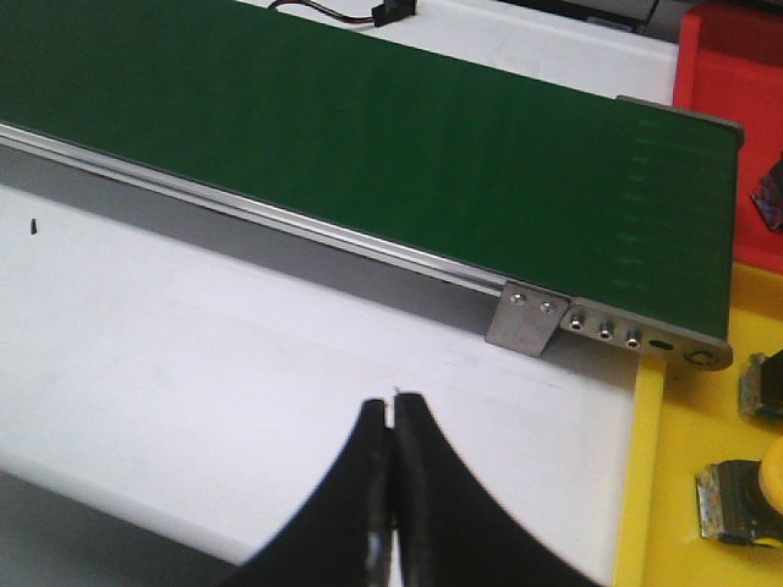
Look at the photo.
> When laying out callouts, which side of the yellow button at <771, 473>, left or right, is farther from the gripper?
Right.
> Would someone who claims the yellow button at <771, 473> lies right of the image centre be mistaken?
No.
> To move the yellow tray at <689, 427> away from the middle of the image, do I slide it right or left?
Right.
